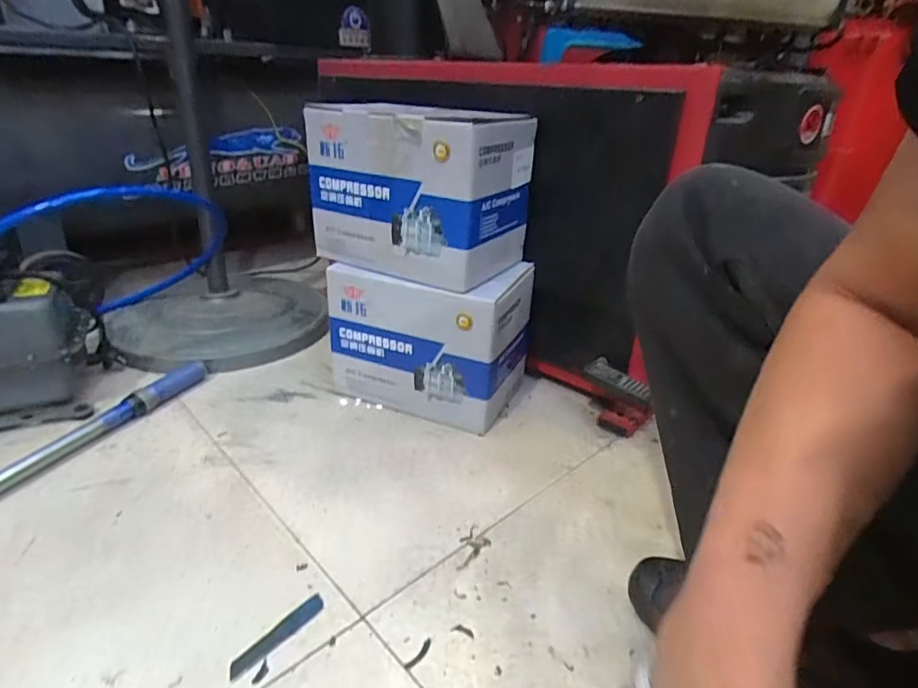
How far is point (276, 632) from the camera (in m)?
0.501
